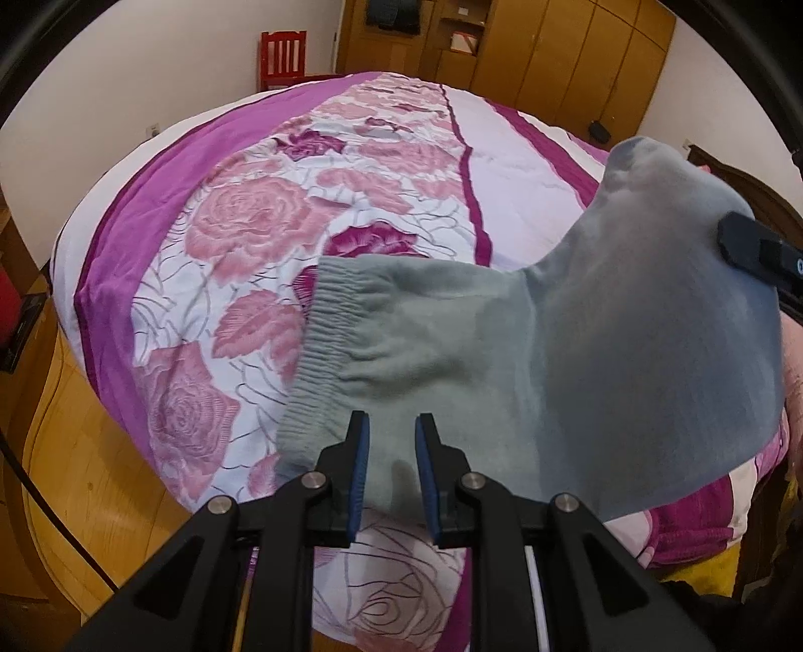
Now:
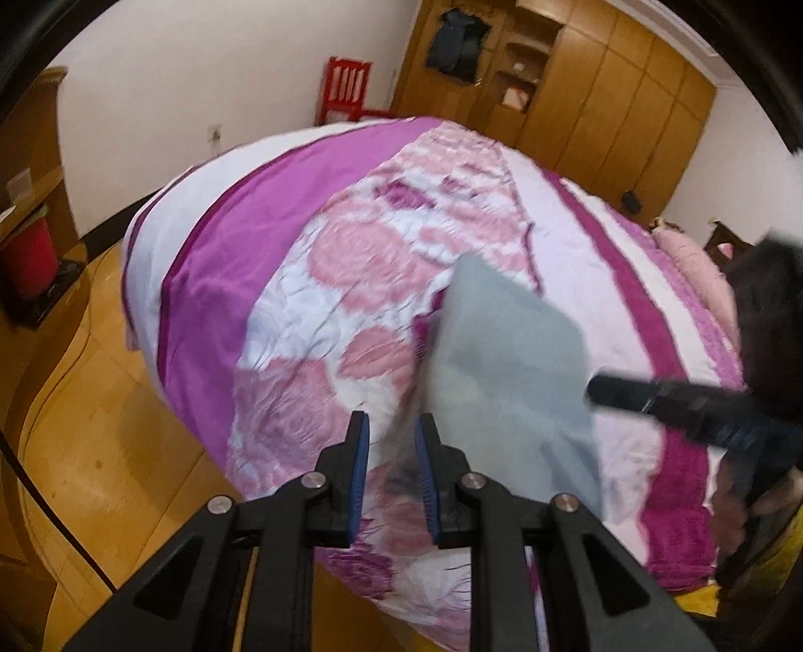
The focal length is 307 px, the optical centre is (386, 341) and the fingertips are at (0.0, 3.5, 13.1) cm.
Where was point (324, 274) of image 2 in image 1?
[199, 248]
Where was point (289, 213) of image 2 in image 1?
[173, 193]
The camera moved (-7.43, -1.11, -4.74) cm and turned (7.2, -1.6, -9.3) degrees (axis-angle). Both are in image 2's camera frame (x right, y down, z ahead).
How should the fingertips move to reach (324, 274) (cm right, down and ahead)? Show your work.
In image 1: (199, 248)
Lens distortion: too large to triangulate
Estimated depth ≈ 26.1 cm
Right of the camera ≈ -5.4 cm
Down from the camera ≈ -5.9 cm
Offset = (right, down, depth) - fingertips = (-5.4, -5.9, 26.1) - (0.0, 3.5, 13.1) = (-5.4, -9.4, 13.0) cm
Would the fingertips close on that exact spot? no
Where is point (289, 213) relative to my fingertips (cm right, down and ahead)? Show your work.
In image 1: (173, 193)
Lens distortion: too large to triangulate
Estimated depth ≈ 28.7 cm
Right of the camera ≈ -10.0 cm
Down from the camera ≈ -13.3 cm
Offset = (right, down, depth) - fingertips = (-10.0, -13.3, 28.7) - (0.0, 3.5, 13.1) = (-10.0, -16.8, 15.6) cm
Would the fingertips close on that exact spot? no
